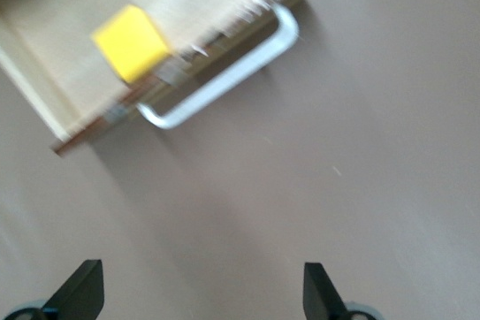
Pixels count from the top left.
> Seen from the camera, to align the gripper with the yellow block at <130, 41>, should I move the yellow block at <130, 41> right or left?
right
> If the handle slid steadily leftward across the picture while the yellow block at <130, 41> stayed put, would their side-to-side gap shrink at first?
yes
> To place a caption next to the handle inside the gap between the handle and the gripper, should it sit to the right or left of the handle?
left
